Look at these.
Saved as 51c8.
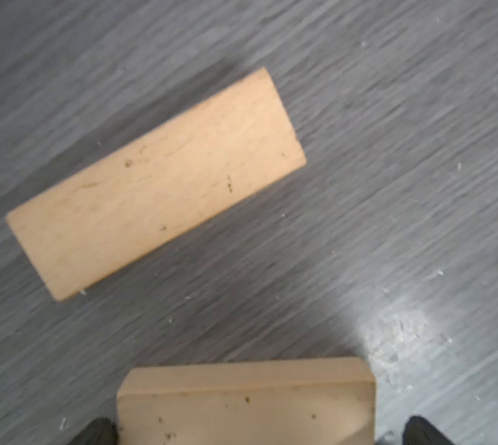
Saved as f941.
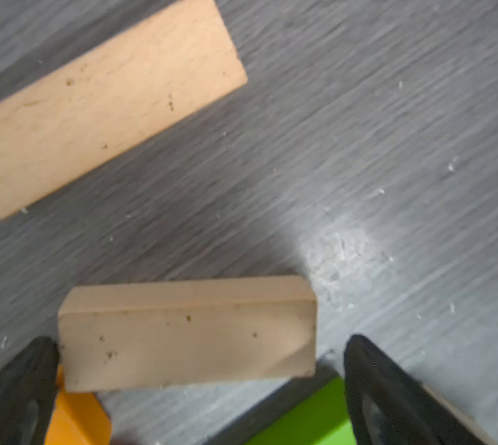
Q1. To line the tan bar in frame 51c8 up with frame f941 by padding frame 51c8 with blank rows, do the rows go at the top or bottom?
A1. Bottom.

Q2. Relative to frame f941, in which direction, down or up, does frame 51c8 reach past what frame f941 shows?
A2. Up.

